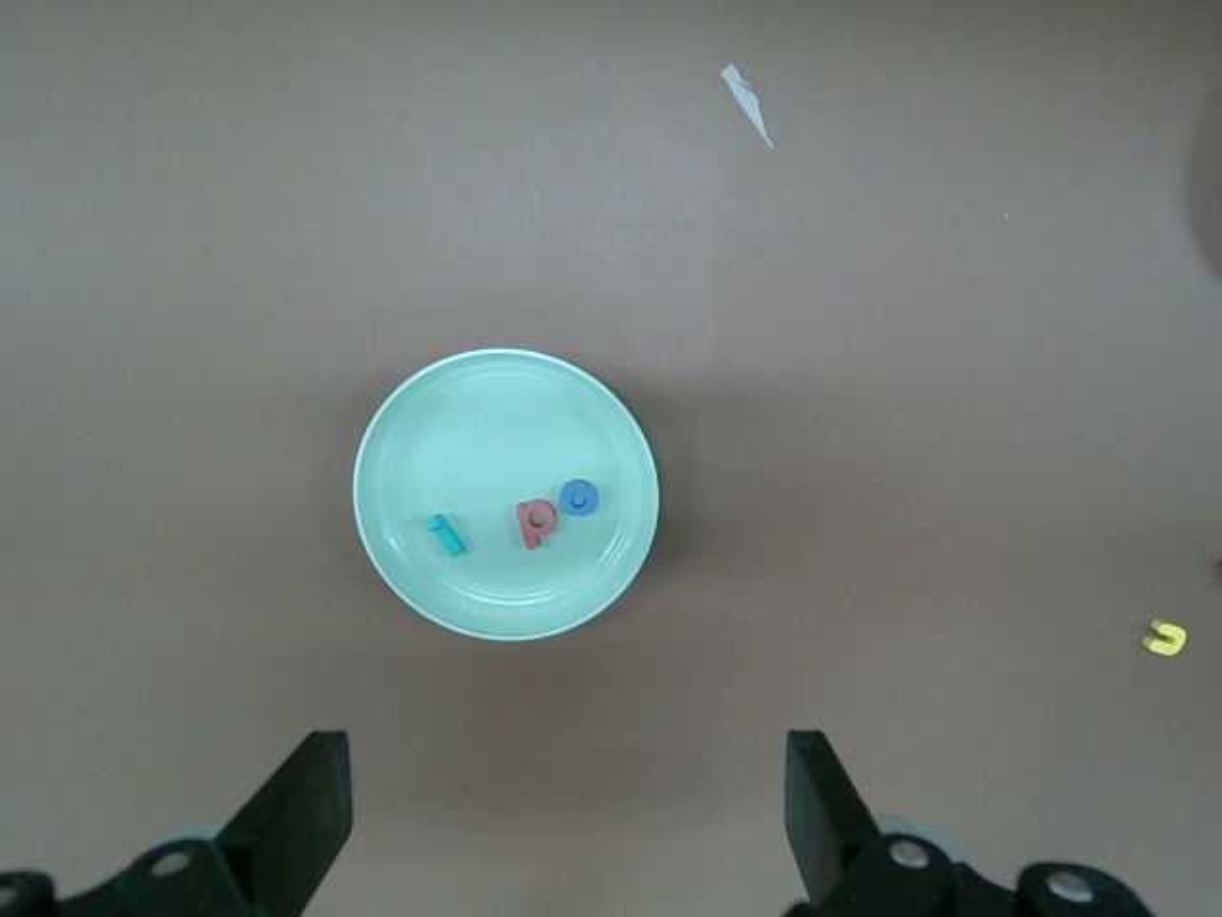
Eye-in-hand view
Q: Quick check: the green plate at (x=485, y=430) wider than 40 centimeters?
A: No.
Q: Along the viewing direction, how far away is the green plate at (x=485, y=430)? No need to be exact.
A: ~19 inches.
